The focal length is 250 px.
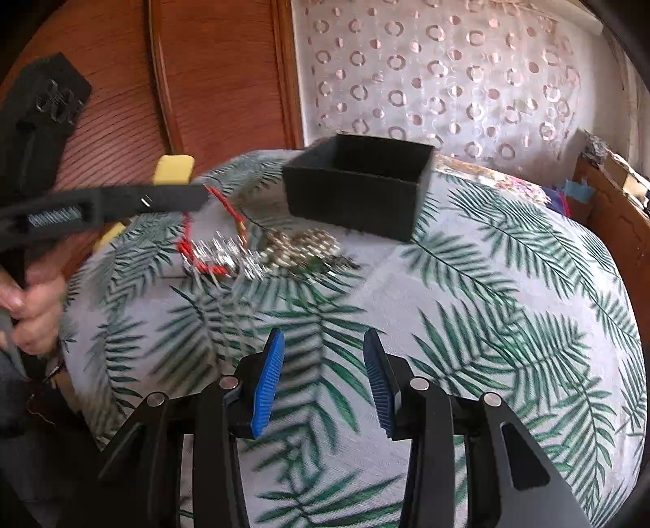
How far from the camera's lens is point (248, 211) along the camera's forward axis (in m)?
0.271

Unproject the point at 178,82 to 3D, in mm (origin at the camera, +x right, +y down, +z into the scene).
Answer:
(-527, -697, 588)

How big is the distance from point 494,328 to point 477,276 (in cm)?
4.9

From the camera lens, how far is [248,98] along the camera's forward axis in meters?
0.914

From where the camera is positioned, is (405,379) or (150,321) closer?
(405,379)

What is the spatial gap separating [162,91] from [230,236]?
0.818 metres

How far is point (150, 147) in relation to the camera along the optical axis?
648 mm

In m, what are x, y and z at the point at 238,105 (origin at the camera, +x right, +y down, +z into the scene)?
(-0.384, -0.755, 0.887)

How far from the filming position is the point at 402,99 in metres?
1.557

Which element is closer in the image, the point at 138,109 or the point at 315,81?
the point at 138,109

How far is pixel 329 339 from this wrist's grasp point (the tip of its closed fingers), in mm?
20

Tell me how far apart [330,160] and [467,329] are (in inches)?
9.48

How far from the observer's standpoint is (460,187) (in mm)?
286

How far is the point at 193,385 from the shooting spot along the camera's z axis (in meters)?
0.128

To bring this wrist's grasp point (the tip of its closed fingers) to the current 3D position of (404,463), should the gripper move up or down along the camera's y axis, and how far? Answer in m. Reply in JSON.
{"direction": "down", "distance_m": 0.055}

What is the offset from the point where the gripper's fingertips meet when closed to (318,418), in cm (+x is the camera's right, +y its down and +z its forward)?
(-0.4, 3.8, -1.6)

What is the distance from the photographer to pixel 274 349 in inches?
3.90

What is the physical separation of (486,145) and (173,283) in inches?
84.21

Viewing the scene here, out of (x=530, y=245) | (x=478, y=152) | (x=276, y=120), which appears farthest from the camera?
(x=478, y=152)

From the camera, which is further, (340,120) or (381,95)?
(340,120)

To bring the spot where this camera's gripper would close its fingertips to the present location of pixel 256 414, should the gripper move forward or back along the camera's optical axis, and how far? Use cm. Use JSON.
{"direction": "back", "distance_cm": 6.3}

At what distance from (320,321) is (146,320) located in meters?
0.144

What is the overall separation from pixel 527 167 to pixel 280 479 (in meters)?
2.261

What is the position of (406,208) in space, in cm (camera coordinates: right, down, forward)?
(6.5, -5.1, 18.5)

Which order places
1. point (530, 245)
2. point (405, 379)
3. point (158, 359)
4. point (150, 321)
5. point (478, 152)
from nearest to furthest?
point (405, 379), point (158, 359), point (150, 321), point (530, 245), point (478, 152)

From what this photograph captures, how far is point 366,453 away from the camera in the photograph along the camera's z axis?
0.322 feet

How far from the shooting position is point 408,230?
198mm
